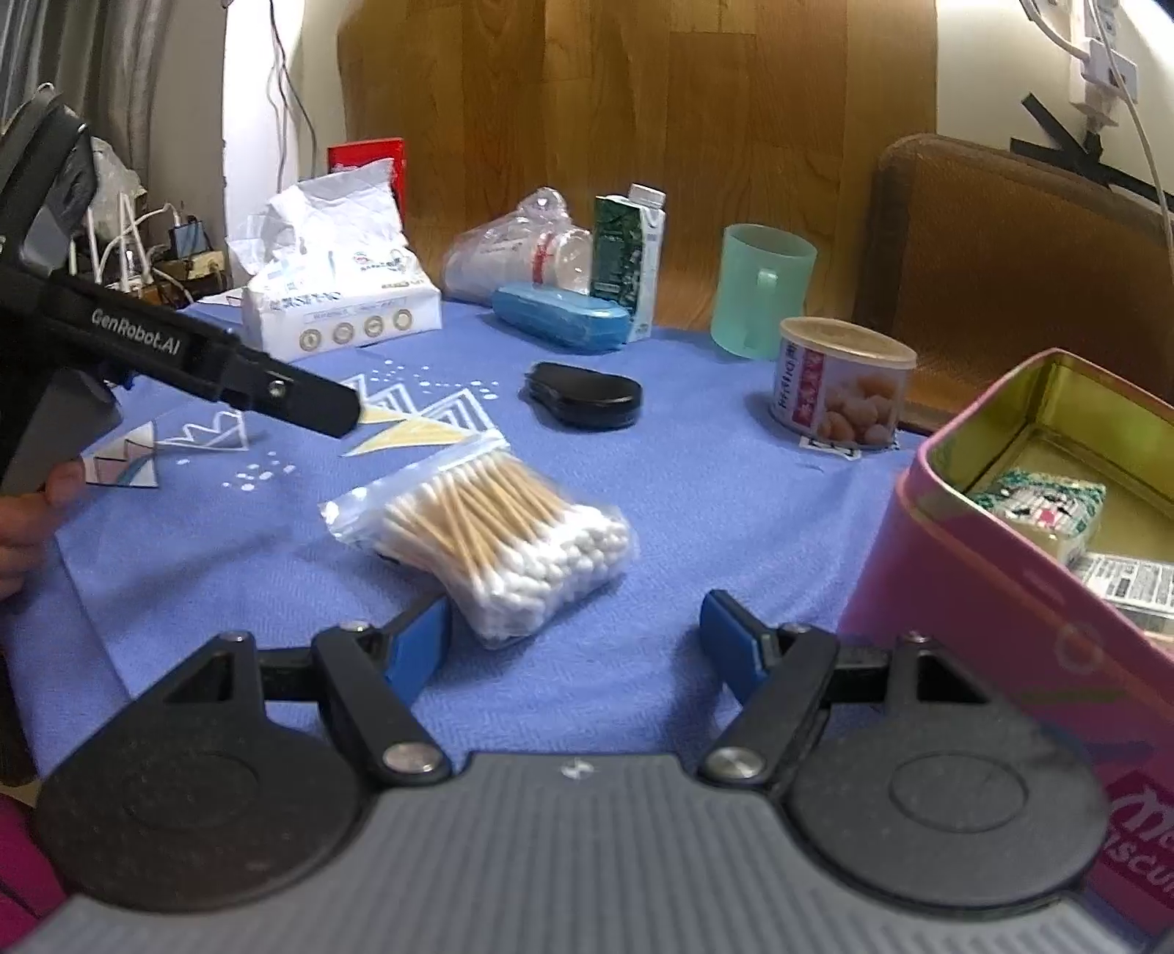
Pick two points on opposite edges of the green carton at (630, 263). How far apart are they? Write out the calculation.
Physical size ≈ 5.5 cm
Opposite edges: (592, 261), (659, 265)
Apparent size = √((659 - 592)² + (265 - 261)²) = 67 px
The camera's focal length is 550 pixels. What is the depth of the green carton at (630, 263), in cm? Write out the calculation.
Depth = focal length × physical size / apparent size = 550 × 5.5 / 67 = 45.1 cm
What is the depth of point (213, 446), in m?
0.254
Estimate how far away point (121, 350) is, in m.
0.103
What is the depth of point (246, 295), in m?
0.347
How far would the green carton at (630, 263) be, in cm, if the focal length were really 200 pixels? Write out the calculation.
Depth = focal length × physical size / apparent size = 200 × 5.5 / 67 = 16.4 cm
